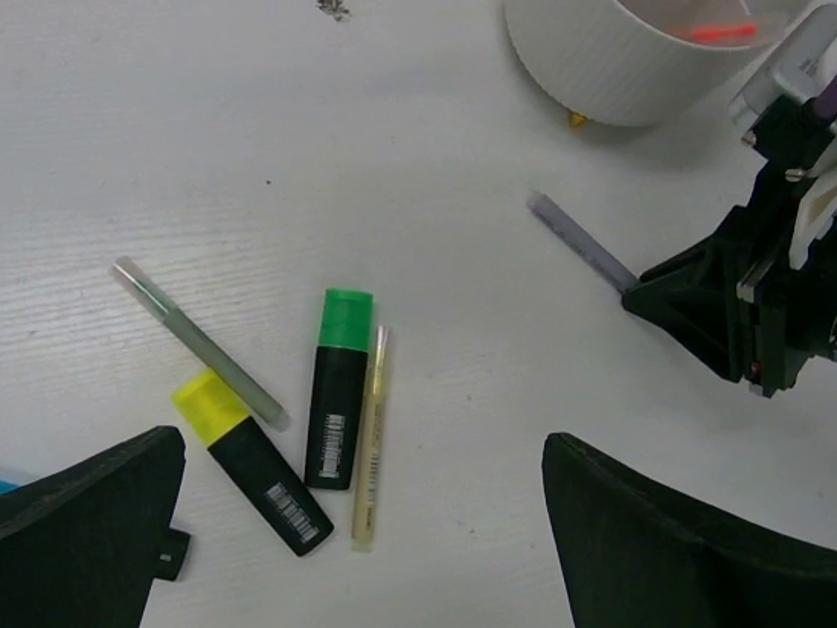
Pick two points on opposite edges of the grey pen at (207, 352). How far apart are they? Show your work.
Real size ≈ 12.4 cm
Edge pixels: (114, 261), (286, 428)
Apparent size = √((286 − 114)² + (428 − 261)²) = 240 px
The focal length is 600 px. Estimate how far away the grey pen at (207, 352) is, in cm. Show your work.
Depth = focal length × real size / apparent size = 600 × 12.4 / 240 = 31.0 cm
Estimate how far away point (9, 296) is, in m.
0.30
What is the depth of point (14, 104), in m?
0.31
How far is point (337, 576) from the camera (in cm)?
30.9
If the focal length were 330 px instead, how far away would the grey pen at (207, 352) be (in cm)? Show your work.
Depth = focal length × real size / apparent size = 330 × 12.4 / 240 = 17.1 cm
